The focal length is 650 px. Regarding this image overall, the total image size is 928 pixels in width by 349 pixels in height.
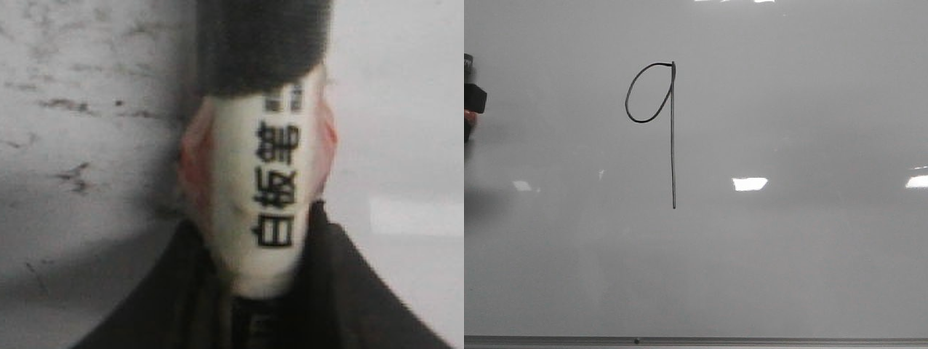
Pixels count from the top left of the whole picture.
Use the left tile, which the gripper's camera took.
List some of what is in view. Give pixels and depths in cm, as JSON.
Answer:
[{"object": "marker", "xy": [269, 164], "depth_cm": 9.9}]

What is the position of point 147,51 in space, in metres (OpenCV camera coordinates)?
(-0.015, -0.022, 0.116)

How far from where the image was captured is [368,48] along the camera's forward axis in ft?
0.39

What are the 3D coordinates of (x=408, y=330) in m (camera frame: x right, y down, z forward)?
(0.023, 0.021, 0.088)

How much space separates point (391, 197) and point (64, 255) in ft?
0.23

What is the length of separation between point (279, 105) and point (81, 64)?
0.04 metres

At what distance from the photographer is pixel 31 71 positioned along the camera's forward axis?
0.12 metres

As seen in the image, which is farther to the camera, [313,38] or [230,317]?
[230,317]

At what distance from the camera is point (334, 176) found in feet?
0.44

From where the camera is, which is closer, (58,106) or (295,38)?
(295,38)

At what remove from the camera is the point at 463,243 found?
14.6cm

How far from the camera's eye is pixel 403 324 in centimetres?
9.0

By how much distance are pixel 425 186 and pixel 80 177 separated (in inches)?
2.78

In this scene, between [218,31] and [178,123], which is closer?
[218,31]

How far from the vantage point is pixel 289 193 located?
0.10 meters

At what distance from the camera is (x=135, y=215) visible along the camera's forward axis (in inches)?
5.40

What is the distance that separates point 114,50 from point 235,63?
32 millimetres

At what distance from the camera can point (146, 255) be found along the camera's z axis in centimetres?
14.3
